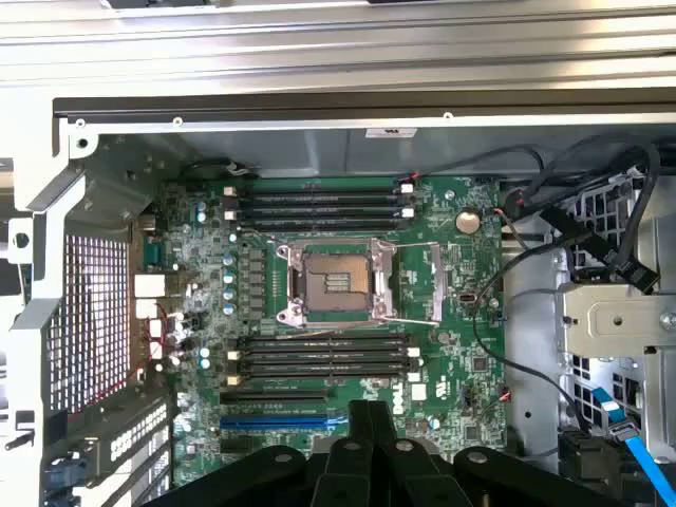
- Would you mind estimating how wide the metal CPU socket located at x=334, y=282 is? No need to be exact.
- ~8 cm
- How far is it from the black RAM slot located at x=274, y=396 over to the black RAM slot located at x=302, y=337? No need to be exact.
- ~5 cm
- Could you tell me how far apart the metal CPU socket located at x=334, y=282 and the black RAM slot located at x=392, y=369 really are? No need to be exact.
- ~9 cm
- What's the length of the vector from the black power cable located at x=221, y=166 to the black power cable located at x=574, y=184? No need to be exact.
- ~29 cm
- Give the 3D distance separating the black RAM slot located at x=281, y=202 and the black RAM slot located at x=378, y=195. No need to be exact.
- ~8 cm
